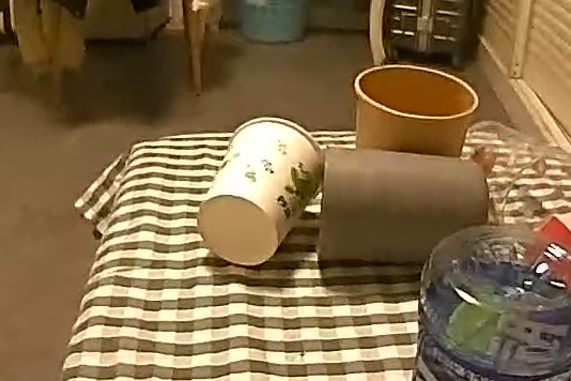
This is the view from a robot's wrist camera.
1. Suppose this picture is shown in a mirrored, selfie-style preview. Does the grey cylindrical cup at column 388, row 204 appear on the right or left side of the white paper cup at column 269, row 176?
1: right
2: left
2
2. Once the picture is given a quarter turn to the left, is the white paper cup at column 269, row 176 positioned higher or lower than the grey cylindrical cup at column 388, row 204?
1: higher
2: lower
2
